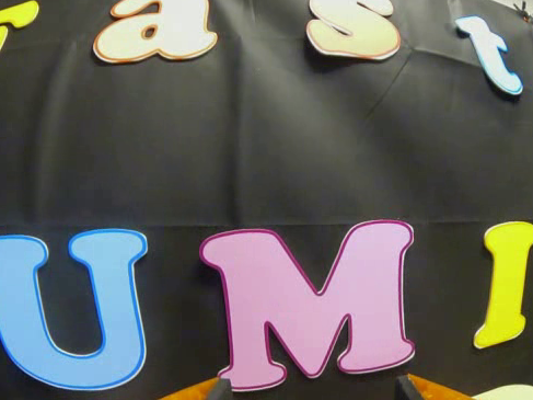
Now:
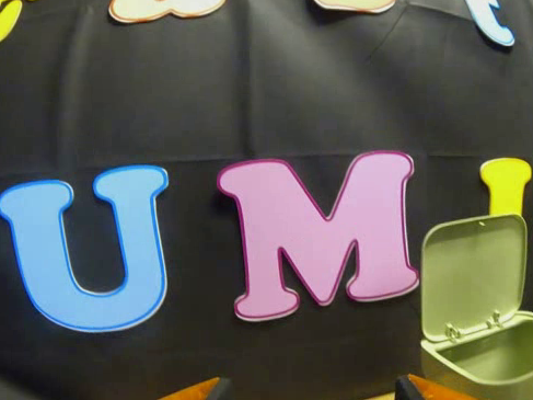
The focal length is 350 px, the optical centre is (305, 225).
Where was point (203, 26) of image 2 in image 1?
[191, 71]
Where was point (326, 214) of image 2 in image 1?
[318, 288]
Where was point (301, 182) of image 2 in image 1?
[291, 254]
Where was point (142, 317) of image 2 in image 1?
[121, 380]
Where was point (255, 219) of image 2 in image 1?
[241, 292]
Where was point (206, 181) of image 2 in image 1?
[188, 249]
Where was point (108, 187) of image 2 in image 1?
[85, 250]
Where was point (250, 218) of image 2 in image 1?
[235, 291]
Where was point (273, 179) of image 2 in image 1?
[260, 250]
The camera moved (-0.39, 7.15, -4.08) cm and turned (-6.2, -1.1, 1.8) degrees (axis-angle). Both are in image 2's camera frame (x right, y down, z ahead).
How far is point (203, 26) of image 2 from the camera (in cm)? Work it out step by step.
In image 1: (191, 71)
Lens distortion: too large to triangulate
Depth ≈ 52.0 cm
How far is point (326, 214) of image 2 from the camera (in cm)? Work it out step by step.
In image 1: (318, 288)
Lens distortion: too large to triangulate
Depth ≈ 59.2 cm
